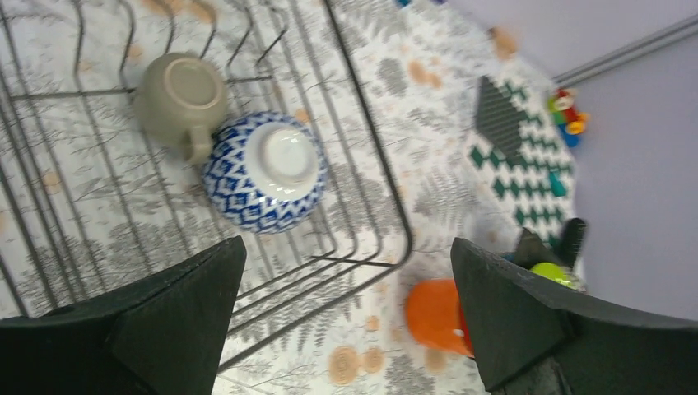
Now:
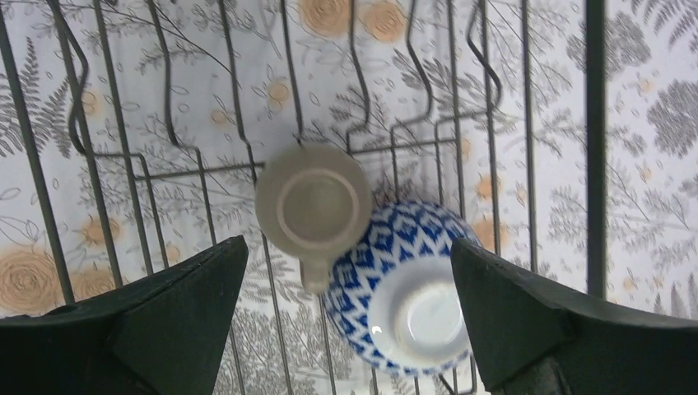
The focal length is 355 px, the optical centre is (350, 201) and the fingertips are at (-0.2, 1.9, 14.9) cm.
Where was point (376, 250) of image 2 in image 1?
[238, 126]
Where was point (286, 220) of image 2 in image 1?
[172, 87]
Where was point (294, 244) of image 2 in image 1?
[179, 105]
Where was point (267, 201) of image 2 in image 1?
[155, 78]
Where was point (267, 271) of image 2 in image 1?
[151, 187]
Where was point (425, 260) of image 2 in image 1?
[271, 123]
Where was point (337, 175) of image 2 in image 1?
[201, 64]
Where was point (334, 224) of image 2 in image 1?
[206, 95]
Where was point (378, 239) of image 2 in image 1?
[237, 122]
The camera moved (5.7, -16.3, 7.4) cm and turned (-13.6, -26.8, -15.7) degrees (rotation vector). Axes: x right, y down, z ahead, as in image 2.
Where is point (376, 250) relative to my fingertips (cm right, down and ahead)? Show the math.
Match in image 1: (238, 126)
Lens distortion: small
With the camera's turn undone = (238, 126) rotated by (13.6, 26.8, 15.7) degrees = (443, 27)
Disparity in y = 27 − 250 = -223 px
Pixels from centre = 27 − 201 = -174 px
Depth = (focal length × move down − pixels from centre × move ahead) ÷ disparity = (355 × (-16.3) − (-174) × 7.4) ÷ (-223) = (-5786.5 − (-1287.6)) ÷ (-223) = -4498.9 ÷ (-223) = 20.2 cm
Right of the camera = (x − centre x) × depth ÷ focal length = (376 − 350) × 20.2 ÷ 355 = 1.5 cm
Down from the camera = (y − centre y) × depth ÷ focal length = (250 − 201) × 20.2 ÷ 355 = 2.8 cm
From the fingertips = (right, down, depth) − fingertips = (1.5, 2.8, 20.2) − (-0.2, 1.9, 14.9) = (1.7, 0.9, 5.3) cm
Between the fingers? no
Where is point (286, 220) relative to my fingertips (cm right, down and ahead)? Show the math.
Match in image 1: (172, 87)
Lens distortion: small
With the camera's turn undone = (172, 87) rotated by (13.6, 26.8, 15.7) degrees = (389, -23)
Disparity in y = -23 − 220 = -243 px
Pixels from centre = -23 − 201 = -224 px
Depth = (focal length × move down − pixels from centre × move ahead) ÷ disparity = (355 × (-16.3) − (-224) × 7.4) ÷ (-243) = (-5786.5 − (-1657.6)) ÷ (-243) = -4128.9 ÷ (-243) = 17.0 cm
Right of the camera = (x − centre x) × depth ÷ focal length = (286 − 350) × 17.0 ÷ 355 = -3.1 cm
Down from the camera = (y − centre y) × depth ÷ focal length = (220 − 201) × 17.0 ÷ 355 = 0.9 cm
From the fingertips = (right, down, depth) − fingertips = (-3.1, 0.9, 17.0) − (-0.2, 1.9, 14.9) = (-2.9, -1.0, 2.1) cm
Between the fingers? no
